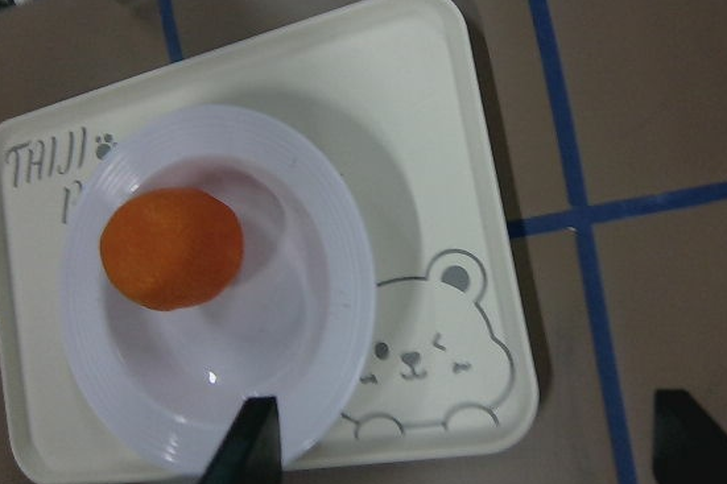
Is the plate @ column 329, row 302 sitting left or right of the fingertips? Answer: Left
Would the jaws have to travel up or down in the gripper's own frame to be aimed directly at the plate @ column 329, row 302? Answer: Down
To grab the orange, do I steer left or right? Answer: Left
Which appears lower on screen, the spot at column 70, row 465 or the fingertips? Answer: The spot at column 70, row 465
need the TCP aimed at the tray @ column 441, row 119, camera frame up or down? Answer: Up
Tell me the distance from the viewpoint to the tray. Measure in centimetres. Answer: About 35cm
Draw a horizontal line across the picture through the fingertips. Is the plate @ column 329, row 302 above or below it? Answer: Above
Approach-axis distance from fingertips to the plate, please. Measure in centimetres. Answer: About 20cm
